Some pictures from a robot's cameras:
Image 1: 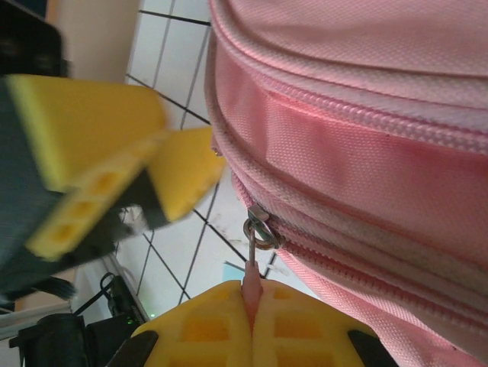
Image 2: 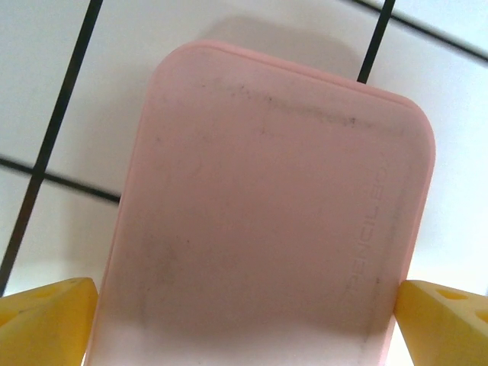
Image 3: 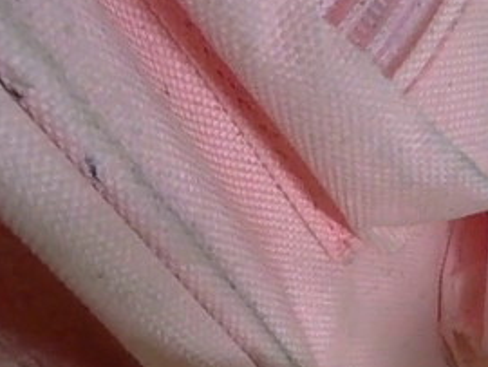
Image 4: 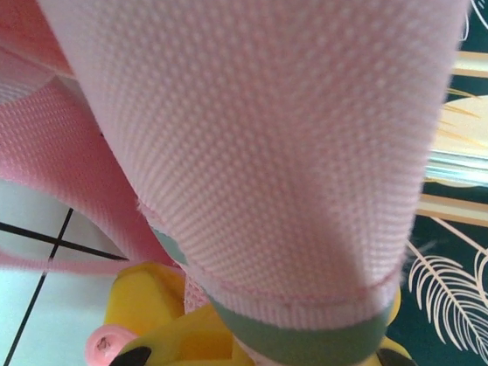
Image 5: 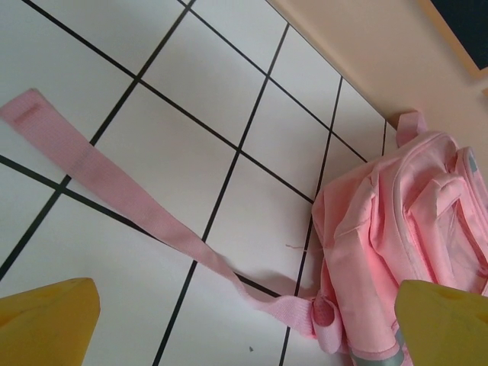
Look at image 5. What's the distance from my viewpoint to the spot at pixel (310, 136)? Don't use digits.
three hundred twenty-nine millimetres

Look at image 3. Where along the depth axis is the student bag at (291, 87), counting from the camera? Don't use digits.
ninety-four millimetres

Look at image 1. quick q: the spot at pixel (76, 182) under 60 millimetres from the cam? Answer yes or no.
no

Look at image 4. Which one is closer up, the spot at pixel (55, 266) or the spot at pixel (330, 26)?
the spot at pixel (330, 26)

